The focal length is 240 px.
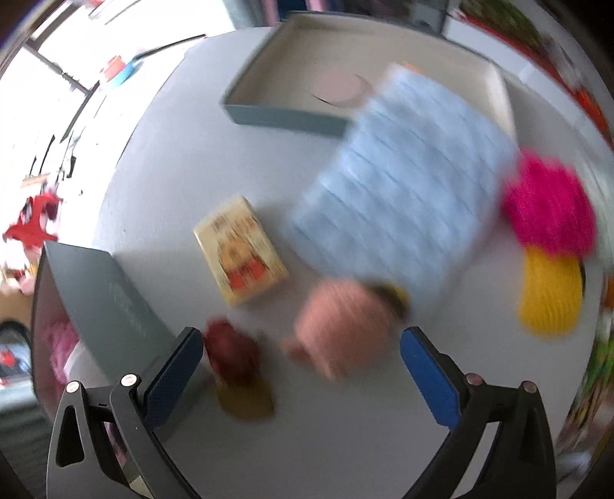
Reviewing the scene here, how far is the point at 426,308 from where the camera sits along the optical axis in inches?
6.20

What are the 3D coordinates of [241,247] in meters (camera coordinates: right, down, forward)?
(-0.042, -0.010, 0.161)

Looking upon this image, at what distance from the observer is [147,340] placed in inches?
6.25

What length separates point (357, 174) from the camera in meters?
0.164

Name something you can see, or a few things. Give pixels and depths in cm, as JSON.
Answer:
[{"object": "rose", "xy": [230, 353], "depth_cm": 14.7}, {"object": "blue cloth", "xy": [403, 184], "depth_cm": 15.2}, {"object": "pink knit roll", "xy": [338, 323], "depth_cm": 12.1}, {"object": "shallow grey tray", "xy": [284, 115], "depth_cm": 16.9}, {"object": "tissue pack", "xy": [242, 253], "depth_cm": 16.1}]

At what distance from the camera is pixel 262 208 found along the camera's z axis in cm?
18.4

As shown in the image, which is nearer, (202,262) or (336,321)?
(336,321)

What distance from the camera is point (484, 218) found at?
0.449 ft

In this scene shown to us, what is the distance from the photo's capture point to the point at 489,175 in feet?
0.408

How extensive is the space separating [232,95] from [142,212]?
5.96 inches

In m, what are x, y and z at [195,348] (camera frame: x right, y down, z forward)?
(-0.051, 0.042, 0.099)

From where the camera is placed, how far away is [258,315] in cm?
17.6

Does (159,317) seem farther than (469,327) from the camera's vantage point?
Yes

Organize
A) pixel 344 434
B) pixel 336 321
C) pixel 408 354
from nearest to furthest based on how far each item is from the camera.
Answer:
pixel 408 354, pixel 336 321, pixel 344 434

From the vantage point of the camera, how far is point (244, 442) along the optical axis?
16.6cm

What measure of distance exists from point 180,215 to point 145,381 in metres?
0.169

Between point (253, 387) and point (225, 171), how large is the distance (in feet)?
0.606

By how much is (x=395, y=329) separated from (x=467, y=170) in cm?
12.9
